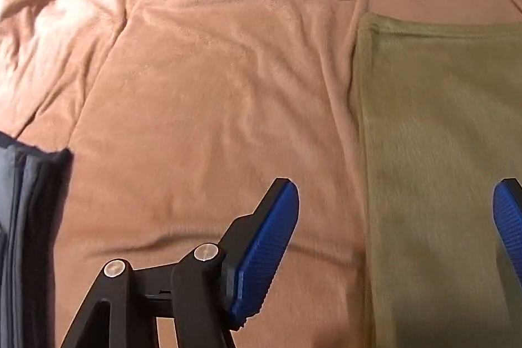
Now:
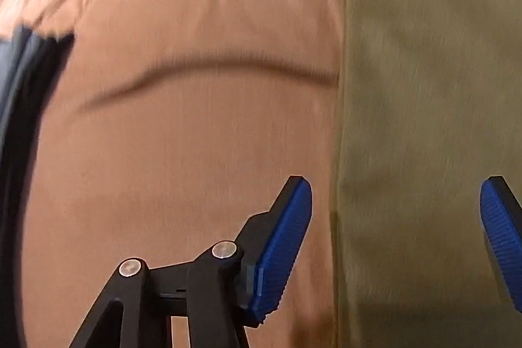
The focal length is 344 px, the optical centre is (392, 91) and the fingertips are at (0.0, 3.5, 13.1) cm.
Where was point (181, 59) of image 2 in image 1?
[192, 222]
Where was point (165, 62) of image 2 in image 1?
[175, 222]
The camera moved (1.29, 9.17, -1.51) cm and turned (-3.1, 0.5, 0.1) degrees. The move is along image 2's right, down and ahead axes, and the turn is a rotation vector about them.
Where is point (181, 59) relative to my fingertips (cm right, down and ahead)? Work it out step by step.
Match in image 1: (192, 222)
Lens distortion: too large to triangulate
Depth by eye ≈ 19.3 cm
Right of the camera ≈ -13.7 cm
Down from the camera ≈ -2.1 cm
From the fingertips = (right, down, depth) - fingertips = (-13.7, -2.1, 19.3) - (0.0, 3.5, 13.1) = (-13.7, -5.6, 6.2) cm
Would the fingertips close on that exact spot? no
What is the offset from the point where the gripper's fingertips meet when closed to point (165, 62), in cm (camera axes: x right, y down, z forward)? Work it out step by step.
Match in image 1: (175, 222)
Lens distortion: too large to triangulate
Depth by eye ≈ 19.0 cm
Right of the camera ≈ -14.9 cm
Down from the camera ≈ -1.9 cm
From the fingertips = (right, down, depth) - fingertips = (-14.9, -1.9, 19.0) - (0.0, 3.5, 13.1) = (-14.9, -5.4, 5.9) cm
Would the fingertips close on that exact spot? no
